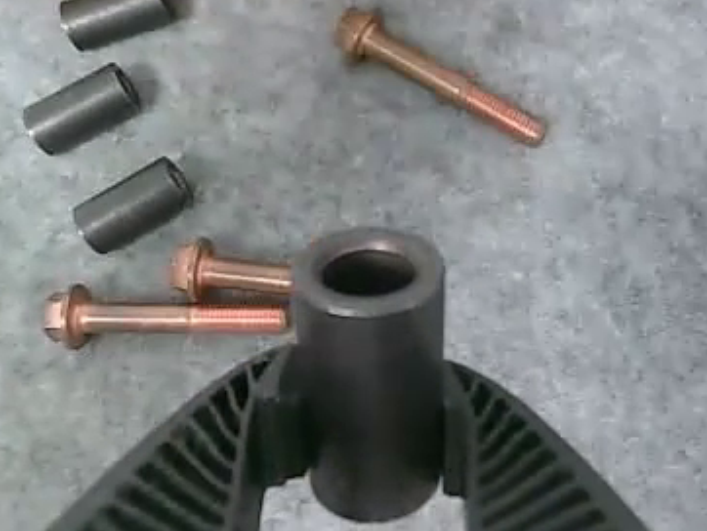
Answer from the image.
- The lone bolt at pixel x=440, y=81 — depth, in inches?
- 11.0 in
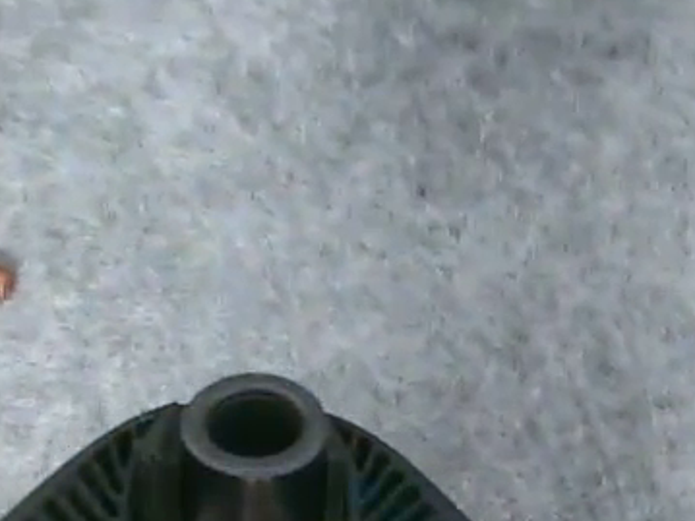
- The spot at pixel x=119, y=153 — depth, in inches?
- 8.8 in
